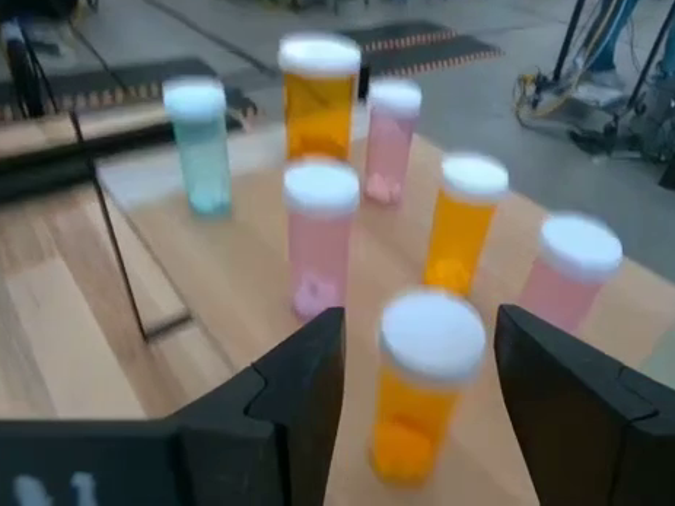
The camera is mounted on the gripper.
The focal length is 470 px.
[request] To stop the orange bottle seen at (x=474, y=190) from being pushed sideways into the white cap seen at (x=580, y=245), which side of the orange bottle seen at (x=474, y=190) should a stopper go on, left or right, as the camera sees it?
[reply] right
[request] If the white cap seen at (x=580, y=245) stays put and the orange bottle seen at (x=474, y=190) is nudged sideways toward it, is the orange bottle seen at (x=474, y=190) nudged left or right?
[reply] right
